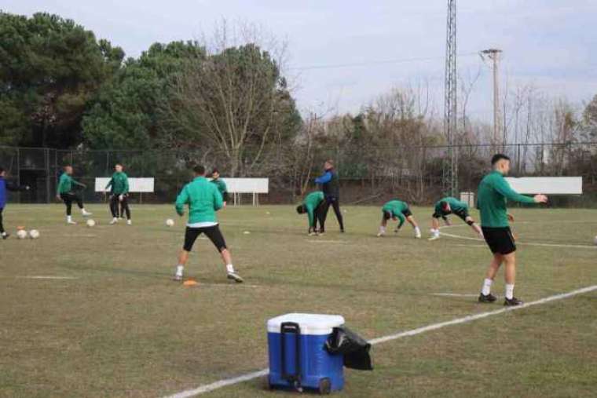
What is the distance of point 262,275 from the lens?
13.9 m

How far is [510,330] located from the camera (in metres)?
8.66

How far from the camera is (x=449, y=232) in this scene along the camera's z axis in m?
23.7

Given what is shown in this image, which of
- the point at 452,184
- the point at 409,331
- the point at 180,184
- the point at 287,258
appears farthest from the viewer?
the point at 180,184

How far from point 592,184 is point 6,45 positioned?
139 ft

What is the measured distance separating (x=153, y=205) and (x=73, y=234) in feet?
92.5

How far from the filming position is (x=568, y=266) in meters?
14.7

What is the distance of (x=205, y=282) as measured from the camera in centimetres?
1310

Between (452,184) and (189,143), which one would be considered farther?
(189,143)

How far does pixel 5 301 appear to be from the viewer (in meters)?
11.2

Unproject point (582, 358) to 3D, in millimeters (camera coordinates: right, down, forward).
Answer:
(2606, 1464, 7309)

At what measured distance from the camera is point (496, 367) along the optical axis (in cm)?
699

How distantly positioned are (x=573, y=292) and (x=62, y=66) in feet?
178

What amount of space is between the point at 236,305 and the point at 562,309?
4178 millimetres

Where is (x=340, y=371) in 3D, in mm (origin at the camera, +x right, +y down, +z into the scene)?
(334, 1374, 6332)

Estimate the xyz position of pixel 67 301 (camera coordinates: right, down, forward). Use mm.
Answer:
(-3230, 1437, 11117)

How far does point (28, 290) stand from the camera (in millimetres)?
12195

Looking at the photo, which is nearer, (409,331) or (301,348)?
(301,348)

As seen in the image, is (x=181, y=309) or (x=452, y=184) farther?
(x=452, y=184)

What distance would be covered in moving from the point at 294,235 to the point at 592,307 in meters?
13.5

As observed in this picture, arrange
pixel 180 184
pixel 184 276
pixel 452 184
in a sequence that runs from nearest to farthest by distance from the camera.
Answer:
pixel 184 276 < pixel 452 184 < pixel 180 184

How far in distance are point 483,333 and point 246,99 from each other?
50.5 metres

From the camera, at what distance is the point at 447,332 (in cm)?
859
